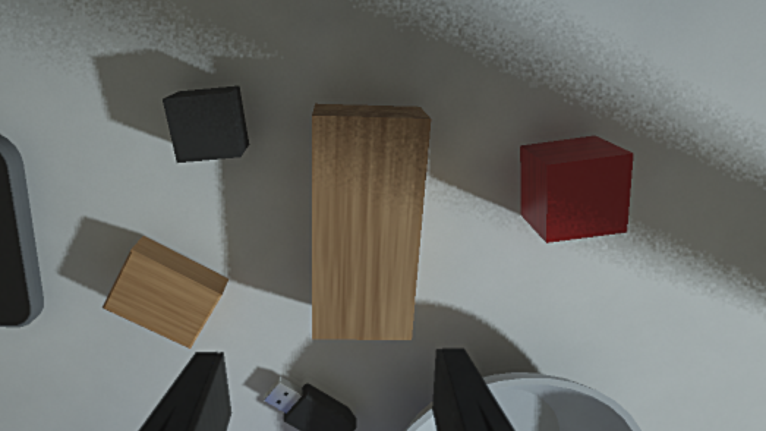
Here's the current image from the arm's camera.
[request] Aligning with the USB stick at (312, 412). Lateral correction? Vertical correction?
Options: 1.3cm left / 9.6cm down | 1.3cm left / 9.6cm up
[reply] 1.3cm left / 9.6cm down
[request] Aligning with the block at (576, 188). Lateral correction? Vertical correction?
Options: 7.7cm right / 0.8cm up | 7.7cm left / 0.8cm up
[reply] 7.7cm right / 0.8cm up
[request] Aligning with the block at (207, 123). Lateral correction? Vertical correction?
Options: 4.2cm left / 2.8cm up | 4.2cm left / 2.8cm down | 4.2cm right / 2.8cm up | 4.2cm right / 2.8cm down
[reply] 4.2cm left / 2.8cm up
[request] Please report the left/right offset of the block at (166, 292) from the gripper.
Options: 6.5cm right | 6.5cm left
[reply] 6.5cm left
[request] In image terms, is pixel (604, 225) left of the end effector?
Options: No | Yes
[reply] No
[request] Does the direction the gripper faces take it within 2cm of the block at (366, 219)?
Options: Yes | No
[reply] Yes
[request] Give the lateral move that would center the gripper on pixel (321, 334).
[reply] 0.7cm left
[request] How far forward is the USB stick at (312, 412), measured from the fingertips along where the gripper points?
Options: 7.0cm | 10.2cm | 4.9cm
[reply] 10.2cm
